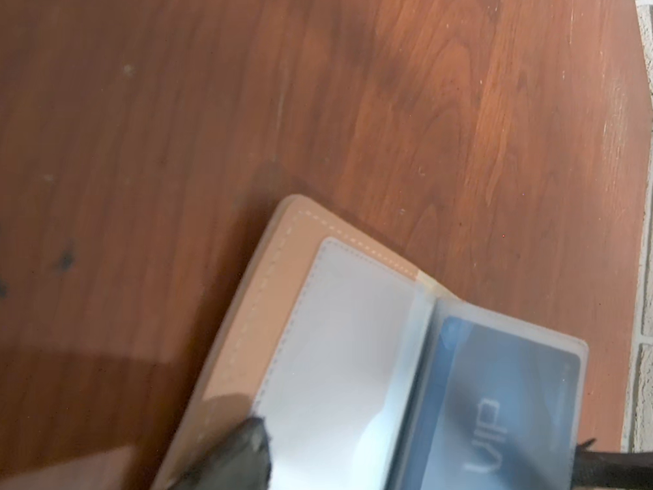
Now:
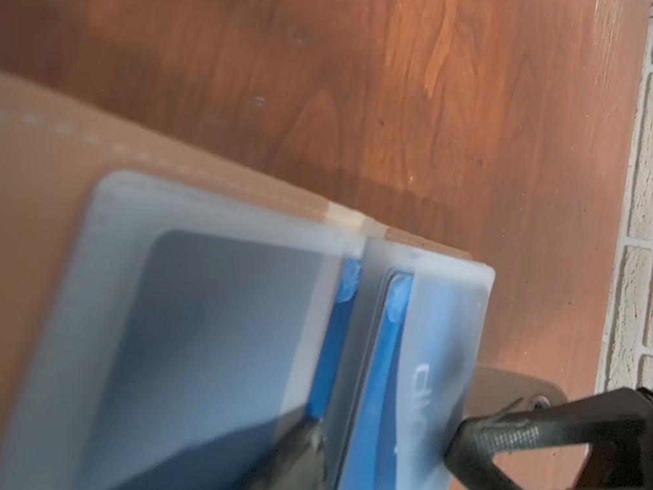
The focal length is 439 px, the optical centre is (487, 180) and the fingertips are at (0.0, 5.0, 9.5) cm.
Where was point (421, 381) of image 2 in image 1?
[489, 414]
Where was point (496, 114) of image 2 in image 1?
[530, 218]
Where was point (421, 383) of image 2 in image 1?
[488, 416]
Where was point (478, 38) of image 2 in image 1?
[519, 162]
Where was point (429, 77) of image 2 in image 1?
[488, 193]
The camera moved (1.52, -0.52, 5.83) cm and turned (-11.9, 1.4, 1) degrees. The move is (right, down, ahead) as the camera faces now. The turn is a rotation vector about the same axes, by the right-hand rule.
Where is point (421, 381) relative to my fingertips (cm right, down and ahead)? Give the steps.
Same point in image 1: (489, 414)
Lens distortion: small, but non-square pixels can throw off triangulation
Depth by eye: about 13.1 cm
Right of the camera: about -2.0 cm
Down from the camera: about 5.6 cm
From the fingertips = (right, down, depth) - fingertips = (-2.0, 5.6, 13.1) - (0.0, 5.0, 9.5) = (-2.0, 0.6, 3.6) cm
Between the fingers? no
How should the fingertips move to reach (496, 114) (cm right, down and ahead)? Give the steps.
Same point in image 1: (530, 218)
Lens distortion: small
With the camera's turn undone = (530, 218) rotated by (11.9, -1.4, -1) degrees = (519, 126)
Disparity in x = 519 - 496 = 23 px
Pixels from centre = 519 - 487 = 32 px
Depth = (focal length * move right - pixels from centre * move ahead) / disparity = (439 * 1.52 - 32 * 5.83) / 23 = (667.28 - 186.56) / 23 = 480.72 / 23 = 20.9 cm
Right of the camera: about 0.4 cm
Down from the camera: about -2.9 cm
From the fingertips = (right, down, depth) - fingertips = (0.4, -2.9, 20.9) - (0.0, 5.0, 9.5) = (0.4, -7.9, 11.4) cm
Between the fingers? no
